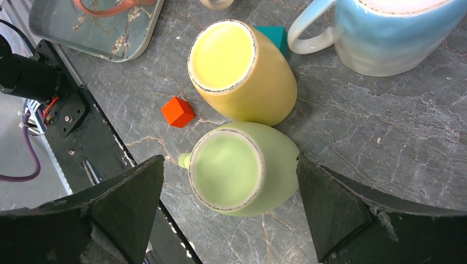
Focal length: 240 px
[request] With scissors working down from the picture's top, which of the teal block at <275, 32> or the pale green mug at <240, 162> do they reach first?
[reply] the teal block
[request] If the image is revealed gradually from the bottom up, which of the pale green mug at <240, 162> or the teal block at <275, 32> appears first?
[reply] the pale green mug
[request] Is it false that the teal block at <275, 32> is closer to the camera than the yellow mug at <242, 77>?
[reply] yes
